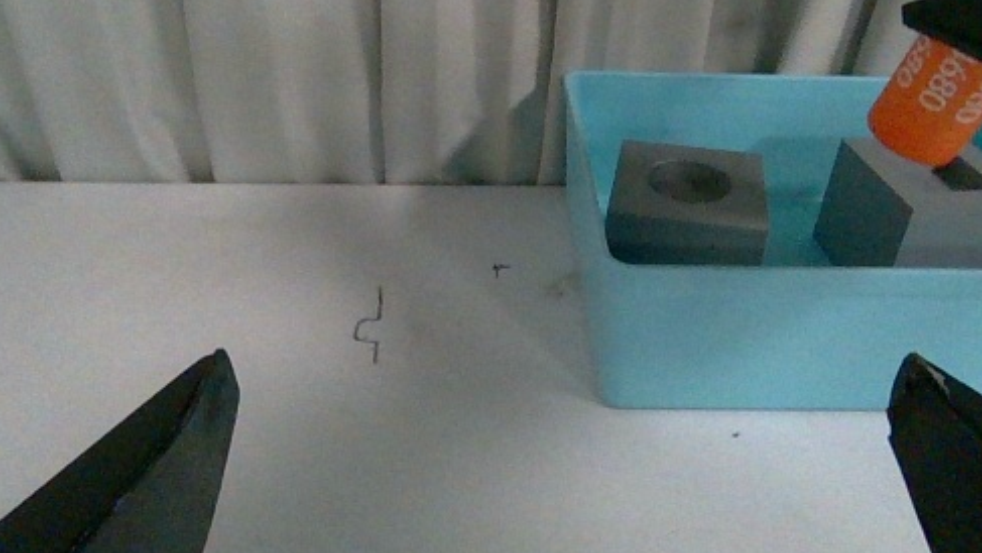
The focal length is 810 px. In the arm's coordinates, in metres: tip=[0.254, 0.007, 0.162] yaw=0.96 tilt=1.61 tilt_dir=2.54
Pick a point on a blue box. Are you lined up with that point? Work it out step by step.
Blue box: at (745, 338)
Spot straight below the gripper: below the image
Gap right in the image ~ 0.136 m
Gap up in the image ~ 0.247 m
Image right, in the arm's axes = (cos(yaw), sin(yaw)) = (cos(0.96), sin(0.96)) = (0.574, 0.819)
Image up, in the arm's axes = (-sin(yaw), cos(yaw)) = (-0.819, 0.574)
Move = gap right * image right + gap up * image up = 0.136 * (0.574, 0.819) + 0.247 * (-0.819, 0.574) = (-0.124, 0.253) m
Target = tip + move = (0.254, 0.007) + (-0.124, 0.253) = (0.130, 0.260) m
Distance to move = sqrt((-0.124)**2 + 0.253**2) = 0.282 m
Lined up (within 0.02 m)? 0.282 >= 0.02, so no
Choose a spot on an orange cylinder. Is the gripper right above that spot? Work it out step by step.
Orange cylinder: at (938, 99)
Spot straight below the gripper: below the image
Gap right in the image ~ 0.190 m
Gap up in the image ~ 0.239 m
Image right, in the arm's axes = (cos(yaw), sin(yaw)) = (cos(0.96), sin(0.96)) = (0.574, 0.819)
Image up, in the arm's axes = (-sin(yaw), cos(yaw)) = (-0.819, 0.574)
Move = gap right * image right + gap up * image up = 0.190 * (0.574, 0.819) + 0.239 * (-0.819, 0.574) = (-0.087, 0.293) m
Target = tip + move = (0.254, 0.007) + (-0.087, 0.293) = (0.167, 0.300) m
Distance to move = sqrt((-0.087)**2 + 0.293**2) = 0.306 m
Lined up (within 0.02 m)? 0.306 >= 0.02, so no
